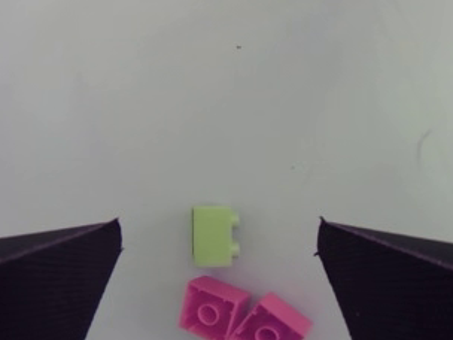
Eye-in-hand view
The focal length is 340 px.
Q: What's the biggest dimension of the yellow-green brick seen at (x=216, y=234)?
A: approx. 0.031 m
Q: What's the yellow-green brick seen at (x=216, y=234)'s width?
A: approx. 0.019 m
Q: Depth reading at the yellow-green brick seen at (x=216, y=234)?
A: approx. 0.165 m
